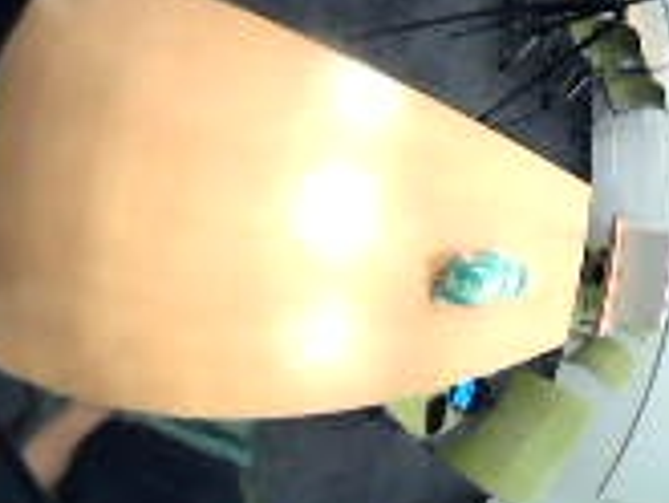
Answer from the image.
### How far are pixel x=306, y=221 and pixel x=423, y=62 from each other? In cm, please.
Approx. 134.9 centimetres

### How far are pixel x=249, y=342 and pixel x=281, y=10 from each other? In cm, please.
Approx. 119.0 centimetres

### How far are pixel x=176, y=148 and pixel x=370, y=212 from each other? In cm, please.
Approx. 23.6 centimetres

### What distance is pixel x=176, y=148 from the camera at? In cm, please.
Approx. 27.3 centimetres

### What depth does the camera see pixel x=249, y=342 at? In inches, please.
Approx. 13.6 inches

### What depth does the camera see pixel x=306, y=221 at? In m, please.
Approx. 0.349 metres

